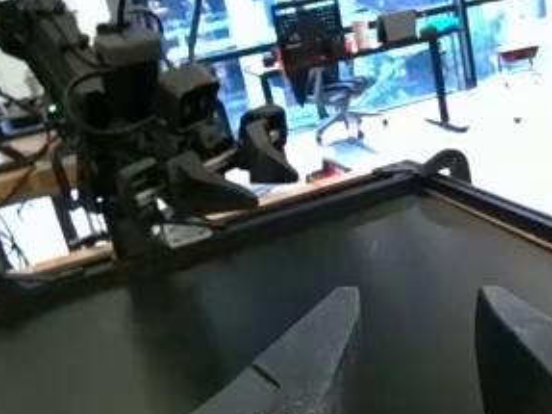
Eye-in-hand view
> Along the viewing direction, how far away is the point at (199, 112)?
56.2 centimetres
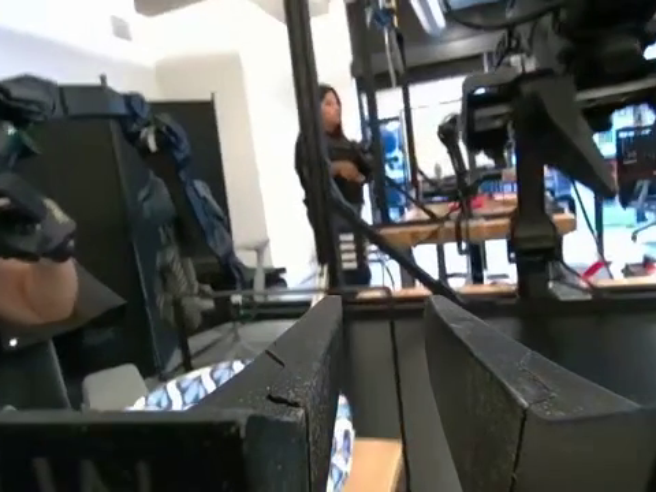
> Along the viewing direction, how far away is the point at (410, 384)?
51.4 centimetres
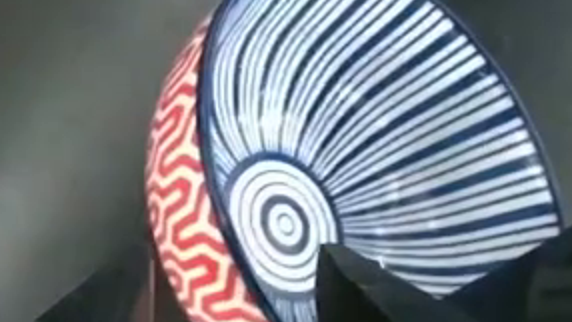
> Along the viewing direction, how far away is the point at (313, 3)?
18.2 centimetres
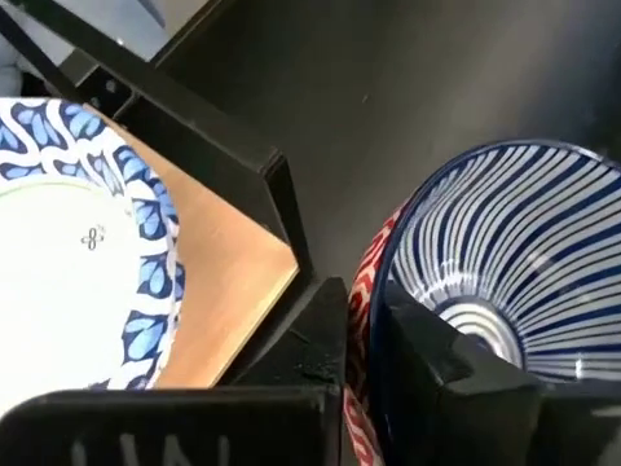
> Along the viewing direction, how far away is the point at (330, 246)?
30.5 centimetres
